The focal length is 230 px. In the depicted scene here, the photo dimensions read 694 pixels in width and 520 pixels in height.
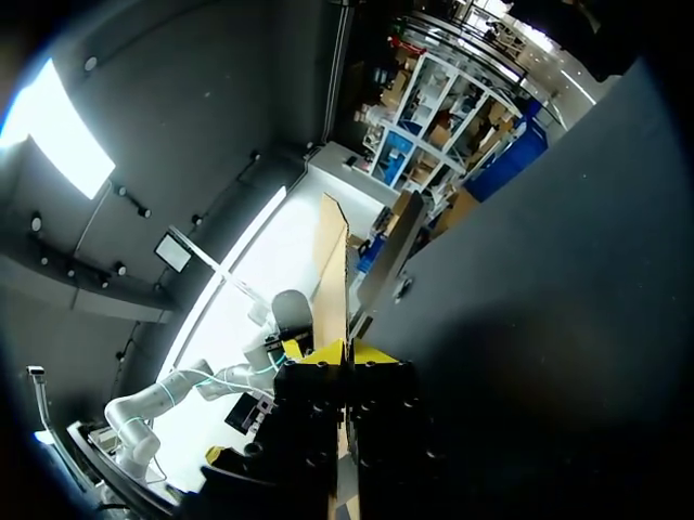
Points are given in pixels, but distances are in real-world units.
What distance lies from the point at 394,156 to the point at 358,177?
0.859 metres

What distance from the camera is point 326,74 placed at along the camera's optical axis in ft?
8.449

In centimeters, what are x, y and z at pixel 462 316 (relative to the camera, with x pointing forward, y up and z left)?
(31.2, -8.7, -17.4)

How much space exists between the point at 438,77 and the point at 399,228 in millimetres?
1788

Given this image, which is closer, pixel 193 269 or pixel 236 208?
pixel 193 269

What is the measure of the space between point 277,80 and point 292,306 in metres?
3.572

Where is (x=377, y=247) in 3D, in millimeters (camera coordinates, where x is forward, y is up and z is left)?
(2409, 135, -306)

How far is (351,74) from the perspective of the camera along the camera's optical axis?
2.934m

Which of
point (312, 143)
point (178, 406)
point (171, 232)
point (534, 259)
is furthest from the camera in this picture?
point (312, 143)

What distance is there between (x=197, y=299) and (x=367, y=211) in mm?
3084

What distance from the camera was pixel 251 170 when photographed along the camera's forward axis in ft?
11.717

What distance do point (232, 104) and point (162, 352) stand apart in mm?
3808

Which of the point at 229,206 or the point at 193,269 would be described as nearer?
the point at 193,269

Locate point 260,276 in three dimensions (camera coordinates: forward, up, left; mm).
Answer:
(3319, -253, 1351)

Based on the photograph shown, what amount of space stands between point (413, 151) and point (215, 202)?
317.4cm

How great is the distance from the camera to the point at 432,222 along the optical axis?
2.901 metres

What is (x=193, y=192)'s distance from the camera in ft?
8.736

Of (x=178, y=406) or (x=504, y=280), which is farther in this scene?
(x=178, y=406)

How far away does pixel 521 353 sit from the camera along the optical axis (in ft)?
0.530

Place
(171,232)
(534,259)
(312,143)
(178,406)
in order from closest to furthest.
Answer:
1. (534,259)
2. (171,232)
3. (178,406)
4. (312,143)

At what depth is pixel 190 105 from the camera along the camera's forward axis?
5.450ft

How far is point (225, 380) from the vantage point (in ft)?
1.648

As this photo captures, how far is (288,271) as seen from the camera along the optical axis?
341.1cm
